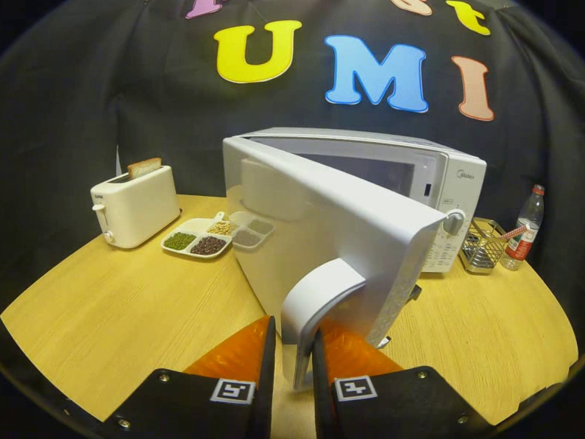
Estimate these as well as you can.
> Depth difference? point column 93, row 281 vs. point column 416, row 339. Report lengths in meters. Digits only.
0.090
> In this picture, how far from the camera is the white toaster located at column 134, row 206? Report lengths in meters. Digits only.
0.438
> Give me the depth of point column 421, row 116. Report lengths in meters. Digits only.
0.626
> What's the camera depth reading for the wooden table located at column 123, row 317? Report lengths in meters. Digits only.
0.281
